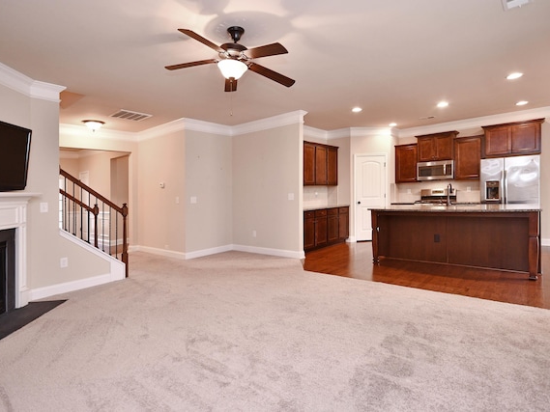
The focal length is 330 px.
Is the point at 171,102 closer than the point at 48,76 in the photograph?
No

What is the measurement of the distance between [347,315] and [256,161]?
3938mm

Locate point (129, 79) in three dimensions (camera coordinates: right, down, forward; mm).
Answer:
(-1783, -1547, 3967)

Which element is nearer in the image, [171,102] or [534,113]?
[171,102]

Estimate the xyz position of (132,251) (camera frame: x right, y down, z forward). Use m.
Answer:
(-3.03, 0.97, 6.93)

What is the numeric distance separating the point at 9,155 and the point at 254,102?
318cm

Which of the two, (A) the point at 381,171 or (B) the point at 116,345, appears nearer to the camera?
(B) the point at 116,345

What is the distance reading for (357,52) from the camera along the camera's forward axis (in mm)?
3402

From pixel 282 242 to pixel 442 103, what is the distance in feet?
11.9

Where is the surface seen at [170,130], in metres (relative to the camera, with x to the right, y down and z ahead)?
(-2.01, -1.45, 6.25)

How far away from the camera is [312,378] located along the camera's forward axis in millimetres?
2089

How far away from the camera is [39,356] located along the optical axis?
2407 millimetres

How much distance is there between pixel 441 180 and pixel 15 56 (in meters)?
7.59

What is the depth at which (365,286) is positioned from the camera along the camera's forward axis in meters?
4.10

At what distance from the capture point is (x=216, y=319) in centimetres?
308

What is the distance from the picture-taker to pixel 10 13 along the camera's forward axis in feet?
8.30

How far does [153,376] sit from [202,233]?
427cm

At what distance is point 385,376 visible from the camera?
211 centimetres

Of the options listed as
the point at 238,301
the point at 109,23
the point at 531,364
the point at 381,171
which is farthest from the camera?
the point at 381,171

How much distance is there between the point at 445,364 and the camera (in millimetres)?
2245

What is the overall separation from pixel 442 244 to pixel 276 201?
2848mm

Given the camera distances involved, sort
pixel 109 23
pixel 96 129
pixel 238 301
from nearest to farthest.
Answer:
pixel 109 23 < pixel 238 301 < pixel 96 129

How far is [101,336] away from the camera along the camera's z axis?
2.75m
